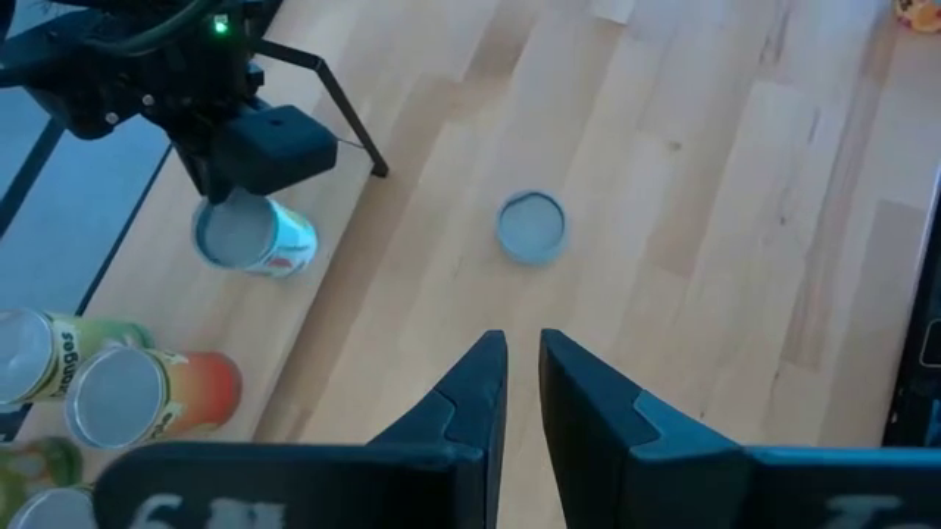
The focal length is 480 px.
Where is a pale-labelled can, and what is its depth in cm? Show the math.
Pixel: (253, 235)
Edges: (193, 221), (317, 245)
Size in the image = sqrt((317 - 193)^2 + (245 - 221)^2) = 126 px
Physical size: about 9.8 cm
Depth = focal length * physical size / size in the image = 480 * 9.8 / 126 = 37.3 cm
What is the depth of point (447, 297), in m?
0.462
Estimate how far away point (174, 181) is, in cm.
46.2
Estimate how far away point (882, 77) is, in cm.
47.6
